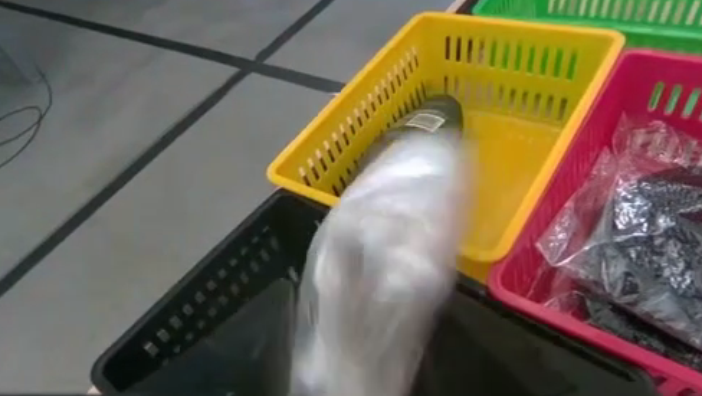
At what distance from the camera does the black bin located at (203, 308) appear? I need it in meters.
Estimated at 0.194 m.
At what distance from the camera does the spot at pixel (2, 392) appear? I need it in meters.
Estimated at 1.225 m.
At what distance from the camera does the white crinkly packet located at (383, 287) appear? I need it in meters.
Estimated at 0.088 m.
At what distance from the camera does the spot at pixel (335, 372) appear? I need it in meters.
Estimated at 0.089 m.
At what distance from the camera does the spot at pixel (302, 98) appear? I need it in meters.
Estimated at 1.889 m.
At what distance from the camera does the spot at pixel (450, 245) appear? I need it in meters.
Estimated at 0.095 m.
